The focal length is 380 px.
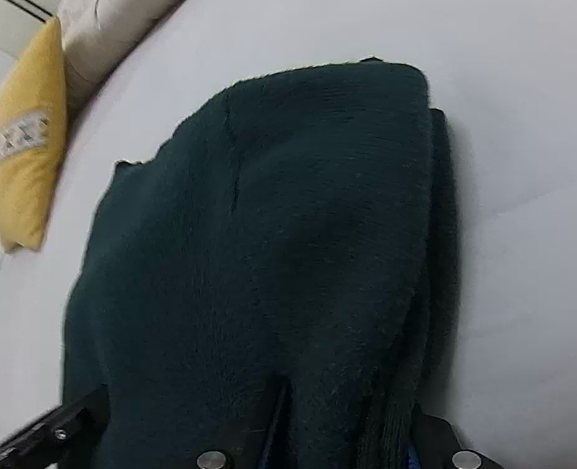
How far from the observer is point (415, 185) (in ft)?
0.374

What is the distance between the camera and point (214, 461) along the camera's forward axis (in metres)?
0.069

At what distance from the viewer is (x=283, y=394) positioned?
0.097 m

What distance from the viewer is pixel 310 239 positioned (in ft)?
0.391

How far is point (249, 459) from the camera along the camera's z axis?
2.78 inches

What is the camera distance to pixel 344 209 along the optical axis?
11.9 cm

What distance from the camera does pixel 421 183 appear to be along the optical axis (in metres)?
0.114

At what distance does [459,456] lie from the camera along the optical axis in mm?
63
